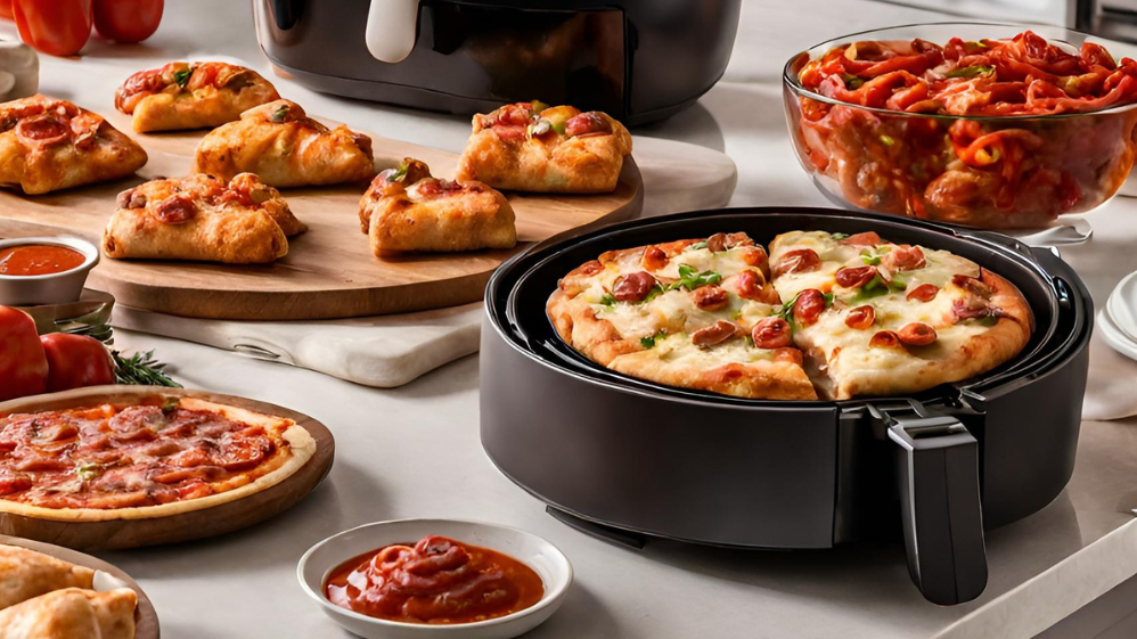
Report the longest visible dimension of the pepperoni pizza seen at (790, 314). Answer in centimetres. Just the number.
Answer:
20.6
